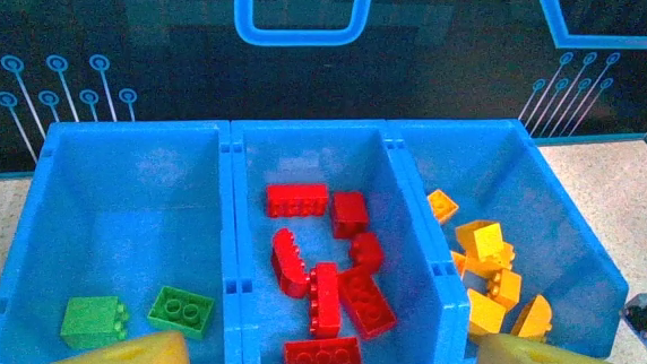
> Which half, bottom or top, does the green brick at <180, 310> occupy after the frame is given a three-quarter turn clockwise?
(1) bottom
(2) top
1
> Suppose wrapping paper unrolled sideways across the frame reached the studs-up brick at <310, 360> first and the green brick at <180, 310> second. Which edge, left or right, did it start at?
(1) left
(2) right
2
